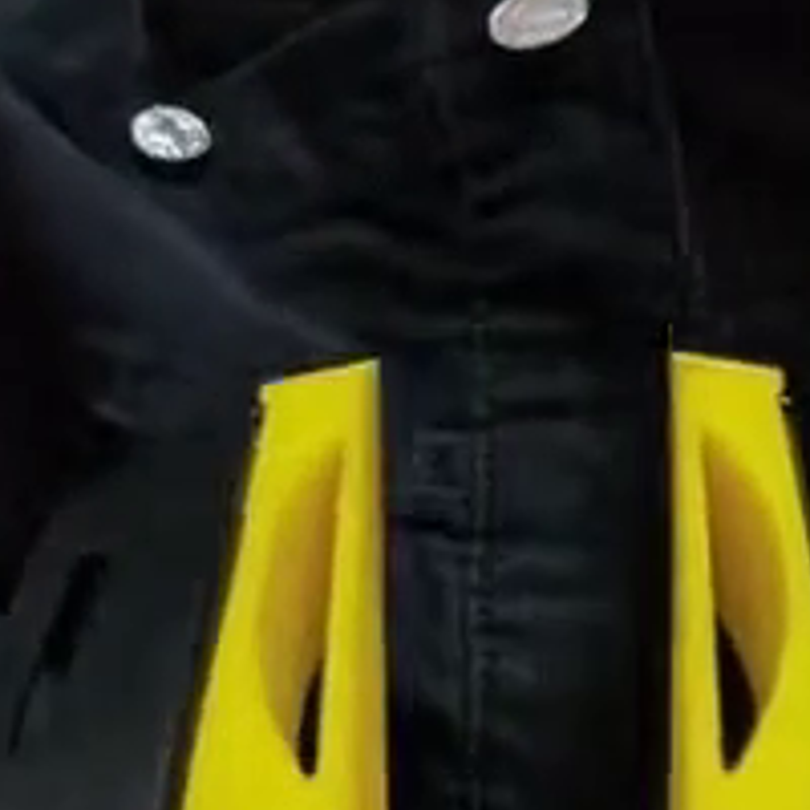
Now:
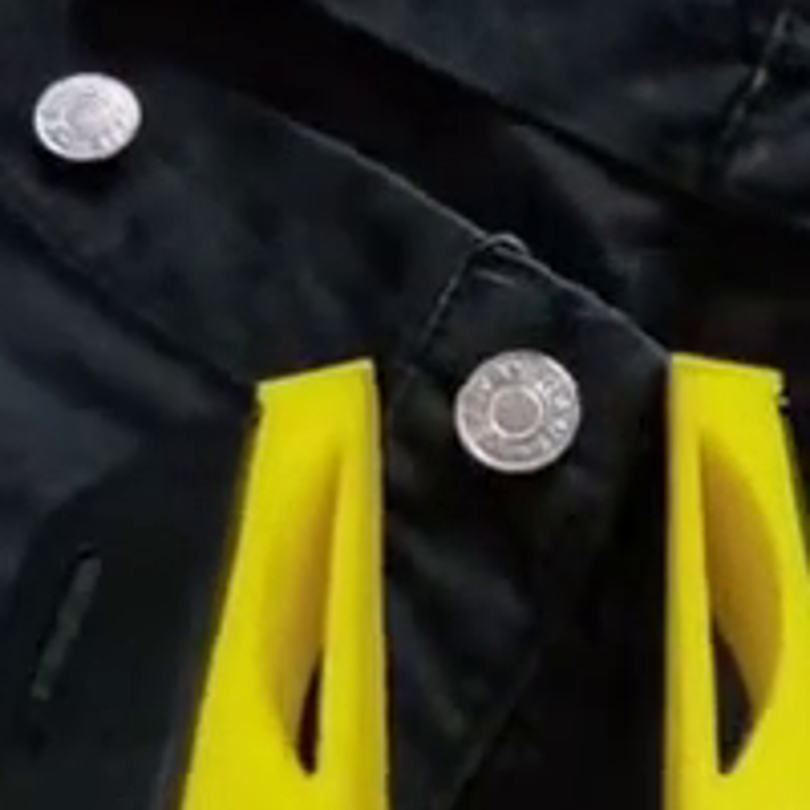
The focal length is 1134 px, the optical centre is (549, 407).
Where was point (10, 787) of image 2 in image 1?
on the gripper
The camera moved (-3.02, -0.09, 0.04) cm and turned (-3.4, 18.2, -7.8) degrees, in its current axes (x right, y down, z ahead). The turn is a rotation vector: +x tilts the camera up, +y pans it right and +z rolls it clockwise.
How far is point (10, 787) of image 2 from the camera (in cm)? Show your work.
In image 1: it moves with the camera, so can't triangulate
Depth ≈ 7.4 cm
